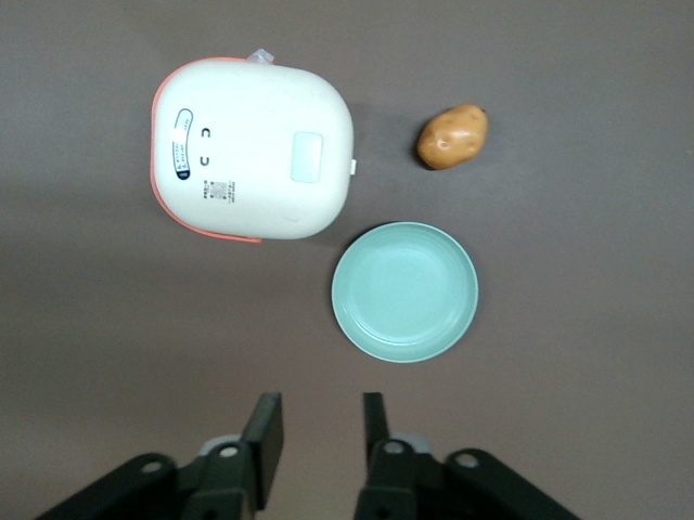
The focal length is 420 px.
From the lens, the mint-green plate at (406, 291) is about 58.2 cm away.
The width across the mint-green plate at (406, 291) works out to 19.8 cm.
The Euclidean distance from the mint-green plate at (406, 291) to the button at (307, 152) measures 27.4 cm.
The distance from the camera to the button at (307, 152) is 37.9 cm.
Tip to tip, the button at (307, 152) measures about 4.4 cm.
